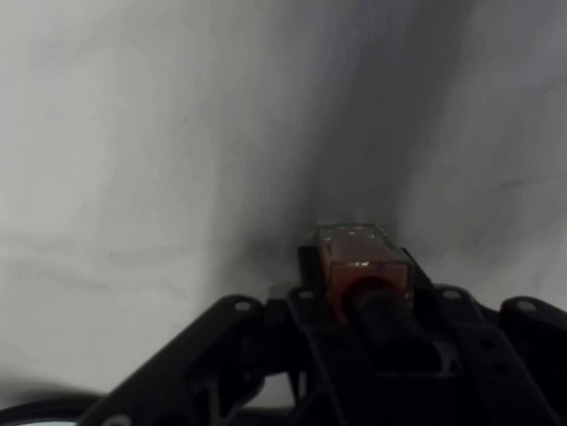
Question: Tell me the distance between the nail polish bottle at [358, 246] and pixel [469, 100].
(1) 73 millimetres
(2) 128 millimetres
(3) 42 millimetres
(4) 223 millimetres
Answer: (1)

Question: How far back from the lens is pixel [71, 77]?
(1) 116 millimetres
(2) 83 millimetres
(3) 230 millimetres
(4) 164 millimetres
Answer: (4)

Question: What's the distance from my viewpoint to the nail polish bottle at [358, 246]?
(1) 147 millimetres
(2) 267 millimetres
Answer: (1)

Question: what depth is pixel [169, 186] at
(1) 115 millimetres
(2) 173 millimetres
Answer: (2)

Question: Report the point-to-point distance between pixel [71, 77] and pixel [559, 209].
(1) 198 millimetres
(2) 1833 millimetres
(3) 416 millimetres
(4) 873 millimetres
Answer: (1)

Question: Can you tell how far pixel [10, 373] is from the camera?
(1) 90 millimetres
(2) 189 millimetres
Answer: (2)

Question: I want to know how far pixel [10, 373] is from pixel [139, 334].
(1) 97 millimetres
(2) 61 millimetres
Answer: (2)

